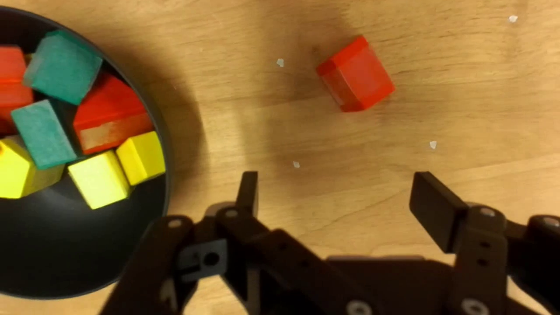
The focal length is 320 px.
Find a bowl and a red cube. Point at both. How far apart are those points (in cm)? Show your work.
Bowl: at (78, 249), depth ≈ 23.5 cm
Red cube: at (356, 76), depth ≈ 19.7 cm
Offset in the image plane ≈ 22.7 cm
Depth offset = 23.5 - 19.7 = 3.8 cm
Distance = √(offset in the image plane² + depth offset²) = √(22.7² + 3.8²) = 23.0 cm
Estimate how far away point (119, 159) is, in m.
0.220
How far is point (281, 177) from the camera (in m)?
0.251
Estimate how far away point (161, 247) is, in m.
0.097
